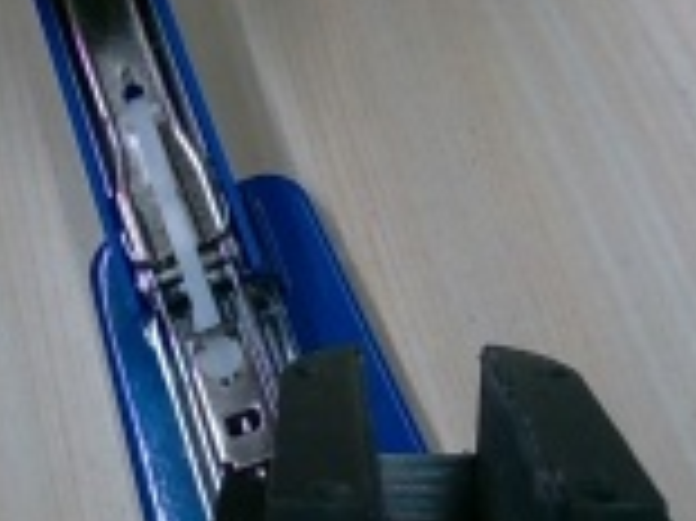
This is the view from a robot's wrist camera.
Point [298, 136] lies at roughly 22cm from the camera.
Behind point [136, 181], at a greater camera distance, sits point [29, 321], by 3cm.
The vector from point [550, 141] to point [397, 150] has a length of 3cm.
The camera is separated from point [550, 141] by 21cm.
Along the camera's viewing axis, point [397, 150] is 21cm out.
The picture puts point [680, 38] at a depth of 21cm.
